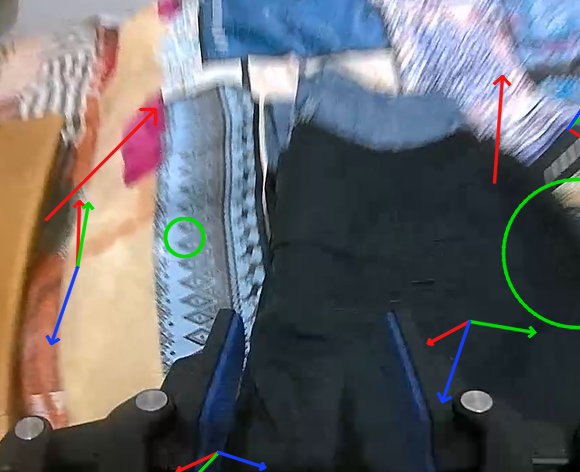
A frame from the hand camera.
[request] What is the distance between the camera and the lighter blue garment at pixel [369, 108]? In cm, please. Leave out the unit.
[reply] 34.6
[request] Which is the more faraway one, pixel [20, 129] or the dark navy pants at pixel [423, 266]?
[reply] pixel [20, 129]
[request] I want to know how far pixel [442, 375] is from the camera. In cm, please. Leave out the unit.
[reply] 8.6
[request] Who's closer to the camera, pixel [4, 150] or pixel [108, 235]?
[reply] pixel [108, 235]
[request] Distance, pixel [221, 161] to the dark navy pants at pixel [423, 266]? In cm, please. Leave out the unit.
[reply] 17.9
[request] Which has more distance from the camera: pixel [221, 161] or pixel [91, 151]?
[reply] pixel [91, 151]
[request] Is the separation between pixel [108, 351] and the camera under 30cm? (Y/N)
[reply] Y.
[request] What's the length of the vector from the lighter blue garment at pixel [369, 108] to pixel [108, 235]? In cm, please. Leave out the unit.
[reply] 24.1
